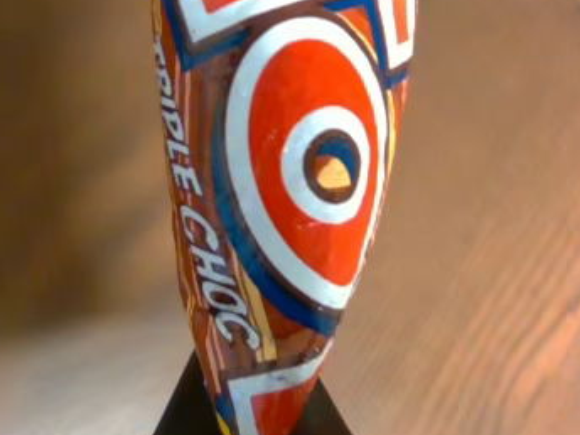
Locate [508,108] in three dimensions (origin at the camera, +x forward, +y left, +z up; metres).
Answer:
(0.266, -0.102, 0.052)

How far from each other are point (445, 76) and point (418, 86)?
17mm

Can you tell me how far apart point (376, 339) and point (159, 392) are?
0.299 feet

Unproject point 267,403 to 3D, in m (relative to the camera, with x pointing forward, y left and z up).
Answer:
(0.063, 0.003, -0.021)

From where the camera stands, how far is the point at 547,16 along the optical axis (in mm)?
281

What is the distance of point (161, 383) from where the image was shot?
174 mm

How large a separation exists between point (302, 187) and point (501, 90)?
0.774 feet

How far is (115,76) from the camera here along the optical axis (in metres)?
0.161

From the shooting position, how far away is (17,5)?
14.5 centimetres

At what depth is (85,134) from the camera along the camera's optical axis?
15.7 cm

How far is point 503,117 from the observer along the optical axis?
26.4 centimetres

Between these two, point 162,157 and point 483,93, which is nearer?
point 162,157

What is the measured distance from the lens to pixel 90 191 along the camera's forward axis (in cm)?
15.9

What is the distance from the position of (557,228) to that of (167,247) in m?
0.207

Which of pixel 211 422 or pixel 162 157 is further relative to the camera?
pixel 162 157

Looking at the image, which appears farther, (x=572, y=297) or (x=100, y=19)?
(x=572, y=297)

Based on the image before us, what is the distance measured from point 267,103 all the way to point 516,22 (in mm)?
255

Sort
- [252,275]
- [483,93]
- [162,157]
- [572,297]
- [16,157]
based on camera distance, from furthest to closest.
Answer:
[572,297] > [483,93] > [162,157] > [16,157] > [252,275]

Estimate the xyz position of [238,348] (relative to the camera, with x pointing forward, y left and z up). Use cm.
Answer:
(6.1, 0.6, -1.4)

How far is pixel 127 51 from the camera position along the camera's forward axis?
6.42 inches

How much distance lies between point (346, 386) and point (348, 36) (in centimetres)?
18.2

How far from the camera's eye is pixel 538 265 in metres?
0.281

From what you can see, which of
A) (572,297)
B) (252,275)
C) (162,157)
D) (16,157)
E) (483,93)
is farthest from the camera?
(572,297)
